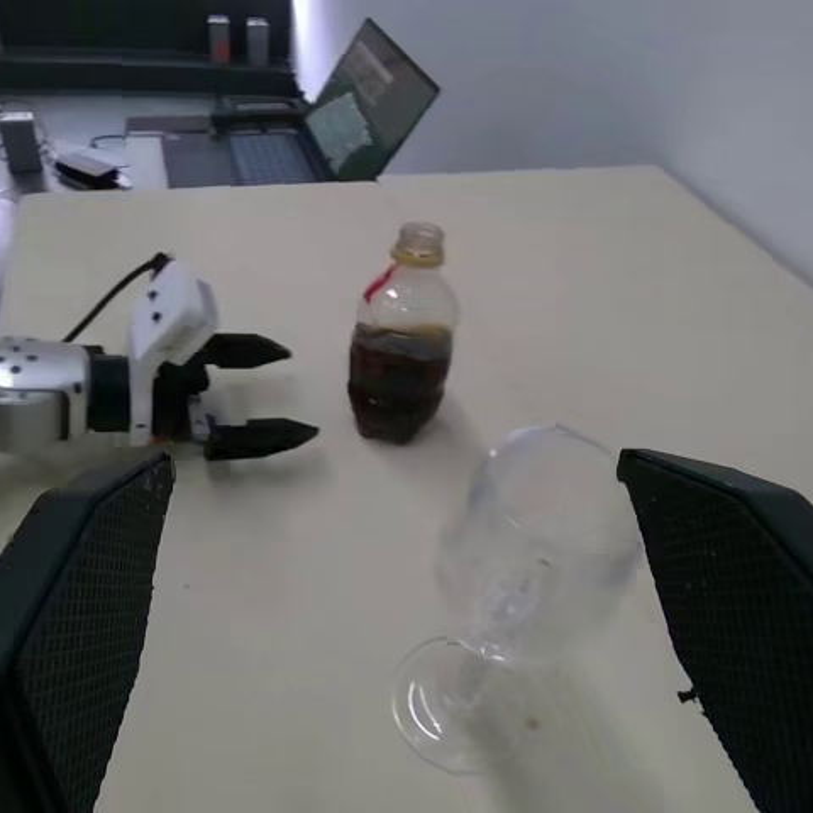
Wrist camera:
Find which of the bottle at (409, 312) and the laptop lies farther from the camera.
Answer: The laptop
Looking at the dark brown drink, how wide is it, in cm?
Answer: 6.1 cm
I want to know how far the dark brown drink is from the camera. Use cm.
Answer: 42.3 cm
What does the bottle at (409, 312) measure across, in cm?
Answer: 5.9 cm
